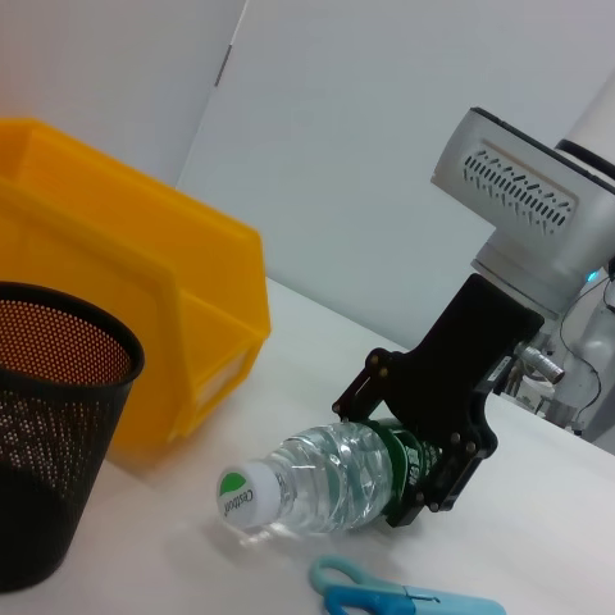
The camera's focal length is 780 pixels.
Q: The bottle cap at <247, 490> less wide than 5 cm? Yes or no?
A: Yes.
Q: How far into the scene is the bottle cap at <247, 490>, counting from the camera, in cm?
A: 36.9 cm.
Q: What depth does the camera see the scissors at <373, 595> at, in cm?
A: 40.3 cm.
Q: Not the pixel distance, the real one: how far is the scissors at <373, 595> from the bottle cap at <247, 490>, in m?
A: 0.094 m.
